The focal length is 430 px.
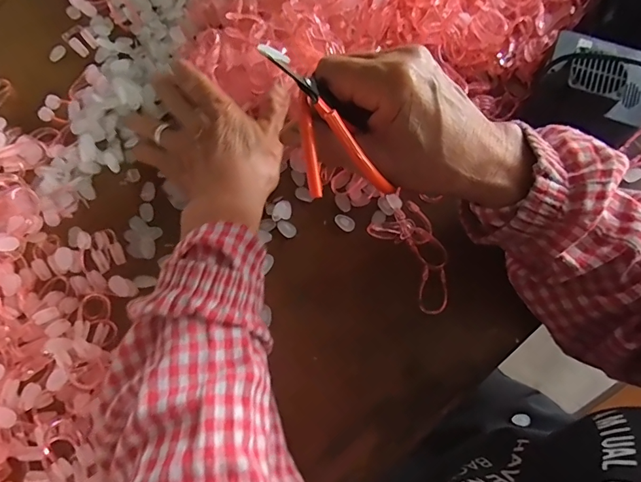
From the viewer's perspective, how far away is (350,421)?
0.994 feet

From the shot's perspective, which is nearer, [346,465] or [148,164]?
[346,465]

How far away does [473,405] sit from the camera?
410 mm

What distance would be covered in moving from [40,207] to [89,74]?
133mm

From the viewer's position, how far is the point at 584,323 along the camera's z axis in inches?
11.27

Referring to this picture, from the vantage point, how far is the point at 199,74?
350mm

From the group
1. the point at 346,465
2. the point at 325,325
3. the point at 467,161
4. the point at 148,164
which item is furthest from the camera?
the point at 148,164

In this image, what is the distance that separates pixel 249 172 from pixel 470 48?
223 mm

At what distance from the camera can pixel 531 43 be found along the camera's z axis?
37.1 centimetres

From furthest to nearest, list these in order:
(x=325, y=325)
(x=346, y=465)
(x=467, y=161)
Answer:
(x=325, y=325)
(x=346, y=465)
(x=467, y=161)

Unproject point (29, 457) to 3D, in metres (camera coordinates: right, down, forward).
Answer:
(-0.195, 0.144, 0.289)

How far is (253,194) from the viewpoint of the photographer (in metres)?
0.30

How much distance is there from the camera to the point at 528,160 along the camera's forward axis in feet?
0.80

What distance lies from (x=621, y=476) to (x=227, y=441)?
18.7cm

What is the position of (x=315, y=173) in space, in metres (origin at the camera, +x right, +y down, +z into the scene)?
(-0.003, -0.035, 0.222)

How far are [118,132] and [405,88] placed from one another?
0.889 feet

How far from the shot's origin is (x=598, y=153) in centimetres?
24.9

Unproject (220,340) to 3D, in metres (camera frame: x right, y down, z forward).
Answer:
(-0.056, 0.055, 0.241)

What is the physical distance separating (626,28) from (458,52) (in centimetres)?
15.0

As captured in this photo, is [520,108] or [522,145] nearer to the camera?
[522,145]

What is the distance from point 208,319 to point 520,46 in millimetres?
348

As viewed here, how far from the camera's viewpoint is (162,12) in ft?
1.36

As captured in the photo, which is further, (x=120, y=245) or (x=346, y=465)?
(x=120, y=245)
